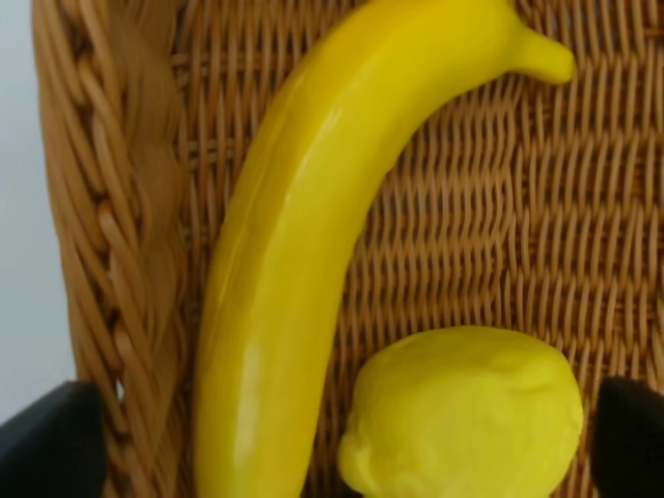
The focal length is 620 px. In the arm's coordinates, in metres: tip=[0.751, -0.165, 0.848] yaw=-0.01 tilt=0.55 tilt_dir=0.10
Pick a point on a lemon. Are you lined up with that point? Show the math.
Lemon: at (462, 415)
Where the gripper would land: (254, 325)
Error right in the image ≈ 0.051 m
Error up in the image ≈ -0.032 m
Image right, in the arm's axes = (cos(yaw), sin(yaw)) = (cos(-0.01), sin(-0.01)) = (1.000, -0.010)
Image up, in the arm's axes = (-sin(yaw), cos(yaw)) = (0.010, 1.000)
Move = error right * image right + error up * image up = 0.051 * (1.000, -0.010) + (-0.032) * (0.010, 1.000) = (0.051, -0.033) m
Goal = tip + move = (0.751, -0.165) + (0.051, -0.033) = (0.802, -0.198) m
Distance to move = sqrt(0.051^2 + (-0.033)^2) = 0.061 m
Lined up (within 0.02 m)? 0.061 >= 0.02, so no
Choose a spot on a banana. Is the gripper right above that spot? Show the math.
Banana: at (310, 239)
Where the gripper would land: (254, 325)
Error right in the image ≈ 0.017 m
Error up in the image ≈ 0.020 m
Image right, in the arm's axes = (cos(yaw), sin(yaw)) = (cos(-0.01), sin(-0.01)) = (1.000, -0.010)
Image up, in the arm's axes = (-sin(yaw), cos(yaw)) = (0.010, 1.000)
Move = error right * image right + error up * image up = 0.017 * (1.000, -0.010) + 0.020 * (0.010, 1.000) = (0.017, 0.020) m
Goal = tip + move = (0.751, -0.165) + (0.017, 0.020) = (0.768, -0.145) m
Distance to move = sqrt(0.017^2 + 0.020^2) = 0.026 m
Lined up (within 0.02 m)? 0.026 >= 0.02, so no
